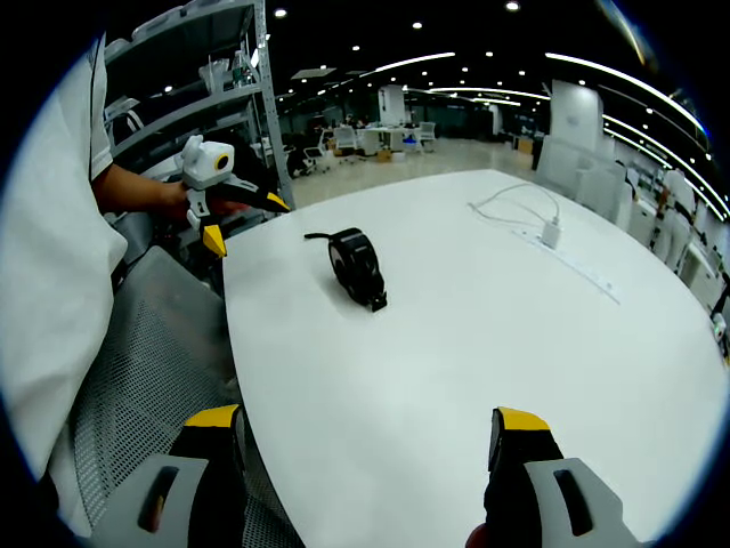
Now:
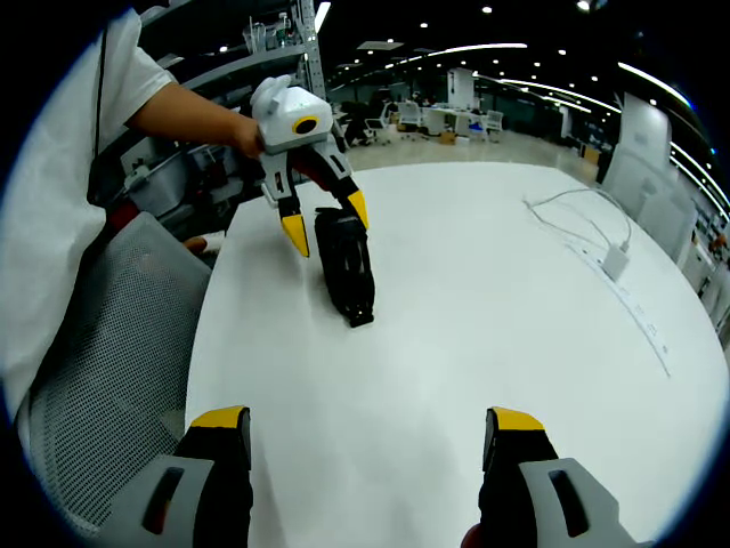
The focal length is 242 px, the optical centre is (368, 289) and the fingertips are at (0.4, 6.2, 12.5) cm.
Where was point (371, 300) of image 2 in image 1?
[382, 291]
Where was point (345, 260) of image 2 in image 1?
[366, 263]
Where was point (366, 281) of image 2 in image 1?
[378, 278]
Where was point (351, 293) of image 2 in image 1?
[369, 287]
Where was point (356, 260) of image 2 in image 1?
[372, 263]
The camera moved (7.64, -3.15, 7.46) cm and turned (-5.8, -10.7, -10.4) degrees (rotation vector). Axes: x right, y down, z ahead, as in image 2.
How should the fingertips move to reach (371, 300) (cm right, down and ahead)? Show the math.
Same point in image 1: (382, 291)
Lens distortion: small
Without the rotation = (382, 291) rotated by (5.8, 10.7, 10.4) degrees = (430, 273)
Disparity in x = 430 - 371 = 59 px
Pixels from centre = 430 - 368 = 62 px
Depth = (focal length · move right - pixels from centre · move ahead) / disparity = (242 · 7.64 - 62 · 7.46) / 59 = (1848.88 - 462.52) / 59 = 1386.36 / 59 = 23.5 cm
Right of the camera = (x - centre x) · depth / focal length = (371 - 368) · 23.5 / 242 = 0.3 cm
Down from the camera = (y - centre y) · depth / focal length = (300 - 289) · 23.5 / 242 = 1.1 cm
From the fingertips = (right, down, depth) - fingertips = (0.3, 1.1, 23.5) - (0.4, 6.2, 12.5) = (-0.1, -5.1, 11.0) cm
If I closed now, would that point be between the fingertips? no
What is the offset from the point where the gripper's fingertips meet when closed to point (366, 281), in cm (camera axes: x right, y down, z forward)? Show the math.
Same point in image 1: (378, 278)
Lens distortion: small
Without the rotation = (378, 278) rotated by (5.8, 10.7, 10.4) degrees = (428, 259)
Disparity in x = 428 - 366 = 62 px
Pixels from centre = 428 - 368 = 60 px
Depth = (focal length · move right - pixels from centre · move ahead) / disparity = (242 · 7.64 - 60 · 7.46) / 62 = (1848.88 - 447.6) / 62 = 1401.28 / 62 = 22.6 cm
Right of the camera = (x - centre x) · depth / focal length = (366 - 368) · 22.6 / 242 = -0.2 cm
Down from the camera = (y - centre y) · depth / focal length = (281 - 289) · 22.6 / 242 = -0.7 cm
From the fingertips = (right, down, depth) - fingertips = (-0.2, -0.7, 22.6) - (0.4, 6.2, 12.5) = (-0.6, -6.9, 10.1) cm
If I closed now, would that point be between the fingertips? no
